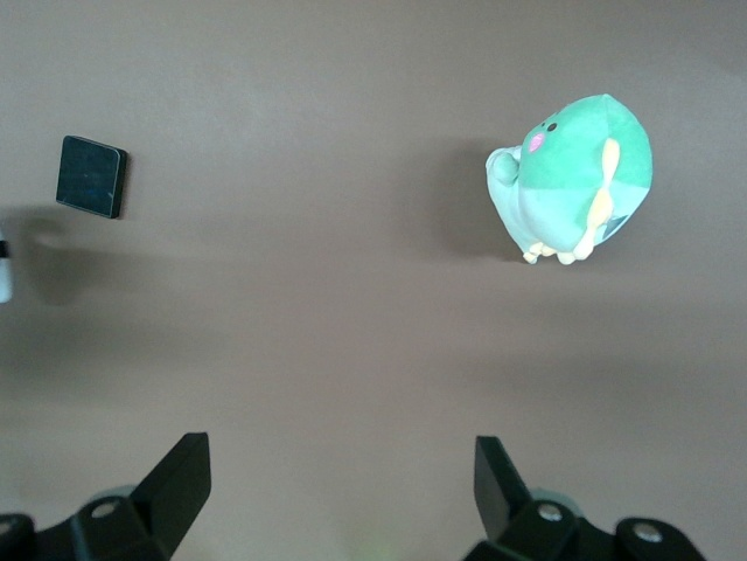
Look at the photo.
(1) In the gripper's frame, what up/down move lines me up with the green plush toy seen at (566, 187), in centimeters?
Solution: up 11cm
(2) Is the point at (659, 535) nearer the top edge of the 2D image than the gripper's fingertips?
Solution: no
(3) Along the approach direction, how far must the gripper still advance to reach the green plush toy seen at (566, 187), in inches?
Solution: approximately 8in
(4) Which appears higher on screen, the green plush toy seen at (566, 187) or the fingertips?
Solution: the green plush toy seen at (566, 187)
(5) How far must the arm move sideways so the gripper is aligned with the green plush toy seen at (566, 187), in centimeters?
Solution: right 16cm
